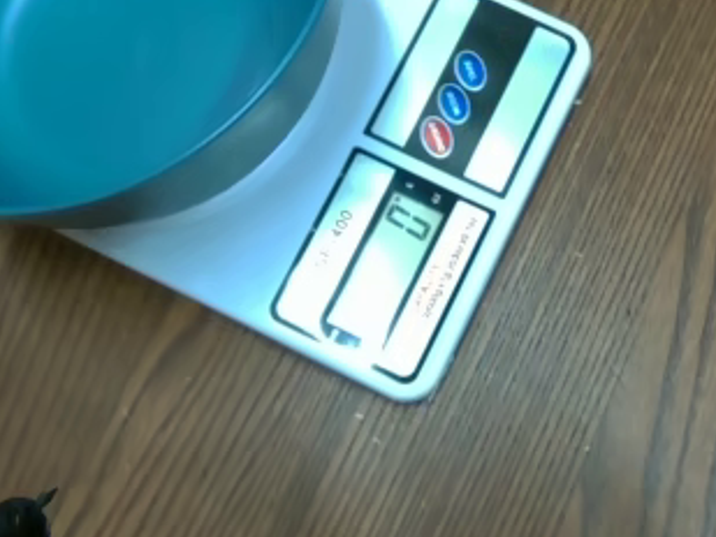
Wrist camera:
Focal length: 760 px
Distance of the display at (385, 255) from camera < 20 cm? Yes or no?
no

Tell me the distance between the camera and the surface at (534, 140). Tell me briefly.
Its depth is about 26.7 cm.

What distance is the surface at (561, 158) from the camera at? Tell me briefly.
The surface at (561, 158) sits about 27.9 cm away.

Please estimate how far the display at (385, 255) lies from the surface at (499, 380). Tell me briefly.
Around 6.0 cm.

